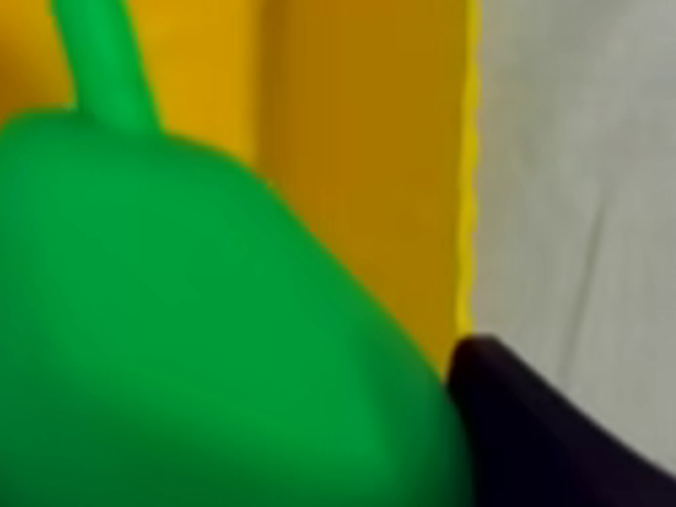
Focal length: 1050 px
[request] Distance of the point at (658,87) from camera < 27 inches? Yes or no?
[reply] Yes
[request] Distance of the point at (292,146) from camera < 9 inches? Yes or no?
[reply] No
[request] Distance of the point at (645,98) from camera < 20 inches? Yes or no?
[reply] Yes
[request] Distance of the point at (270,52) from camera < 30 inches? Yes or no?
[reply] Yes
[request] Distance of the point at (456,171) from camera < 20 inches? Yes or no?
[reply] Yes
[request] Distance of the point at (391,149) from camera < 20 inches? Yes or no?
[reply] Yes
